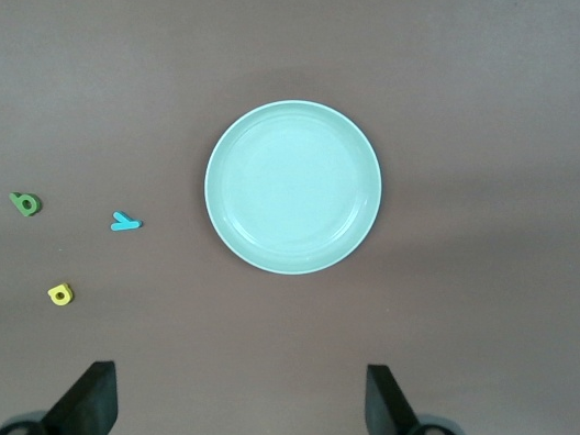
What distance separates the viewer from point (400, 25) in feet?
1.528

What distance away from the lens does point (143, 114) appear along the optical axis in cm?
47.8

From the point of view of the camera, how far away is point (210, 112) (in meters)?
0.481

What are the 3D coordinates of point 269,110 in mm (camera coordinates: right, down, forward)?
(-23, -117, 464)

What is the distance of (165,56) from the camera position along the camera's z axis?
1.524 feet

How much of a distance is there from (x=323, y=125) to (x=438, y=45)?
15.3 centimetres

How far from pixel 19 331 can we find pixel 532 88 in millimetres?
694

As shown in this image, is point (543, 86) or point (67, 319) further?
point (67, 319)

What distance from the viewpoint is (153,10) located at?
0.453 meters

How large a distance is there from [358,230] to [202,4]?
0.303 meters

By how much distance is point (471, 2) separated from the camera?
18.21 inches

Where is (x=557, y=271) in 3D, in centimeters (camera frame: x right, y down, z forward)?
(33.3, 6.8, 53.8)

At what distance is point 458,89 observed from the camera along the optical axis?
48.3 cm

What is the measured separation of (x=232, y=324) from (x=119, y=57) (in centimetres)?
34.5

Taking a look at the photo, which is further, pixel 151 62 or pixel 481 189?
pixel 481 189

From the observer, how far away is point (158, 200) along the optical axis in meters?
0.503

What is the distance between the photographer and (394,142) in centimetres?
49.5

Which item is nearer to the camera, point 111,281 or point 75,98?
point 75,98

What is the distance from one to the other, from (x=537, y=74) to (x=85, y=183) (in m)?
0.534

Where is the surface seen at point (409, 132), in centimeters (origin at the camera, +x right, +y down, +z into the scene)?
(13.6, -9.8, 49.3)

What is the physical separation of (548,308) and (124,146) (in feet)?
1.842

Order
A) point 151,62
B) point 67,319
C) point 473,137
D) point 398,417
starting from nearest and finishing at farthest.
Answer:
point 398,417
point 151,62
point 473,137
point 67,319

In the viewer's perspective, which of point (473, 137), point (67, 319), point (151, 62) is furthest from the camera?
point (67, 319)
